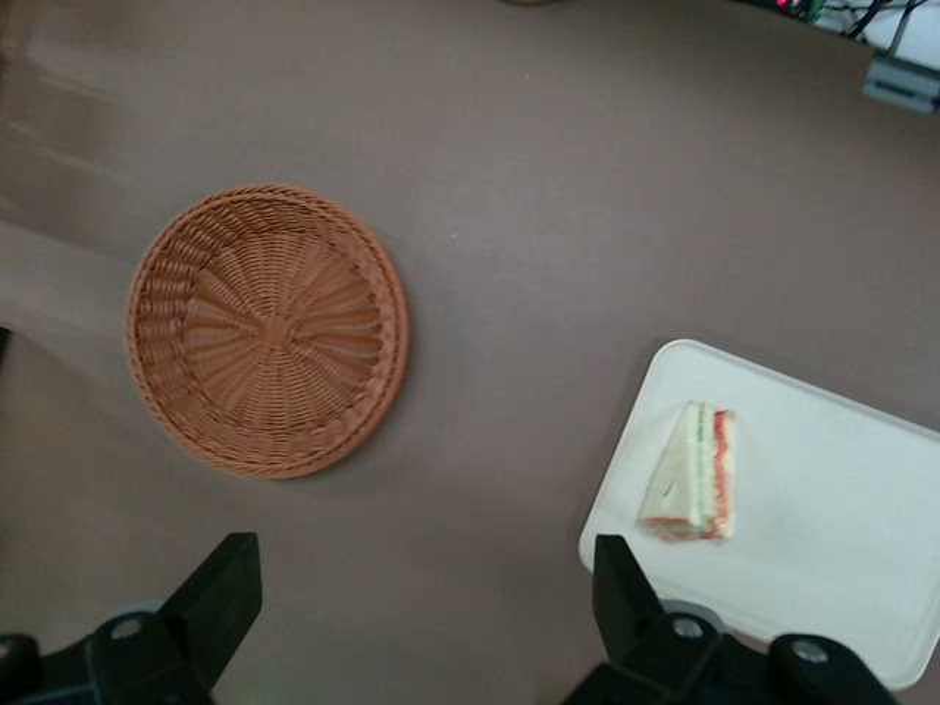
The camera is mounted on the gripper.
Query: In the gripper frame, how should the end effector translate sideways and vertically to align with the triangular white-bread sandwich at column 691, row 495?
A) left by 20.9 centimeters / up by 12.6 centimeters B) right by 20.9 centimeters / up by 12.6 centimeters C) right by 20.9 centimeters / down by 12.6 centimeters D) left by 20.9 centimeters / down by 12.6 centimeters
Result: C)
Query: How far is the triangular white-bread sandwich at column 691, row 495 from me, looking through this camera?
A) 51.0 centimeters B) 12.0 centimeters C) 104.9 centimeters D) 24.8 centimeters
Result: A)
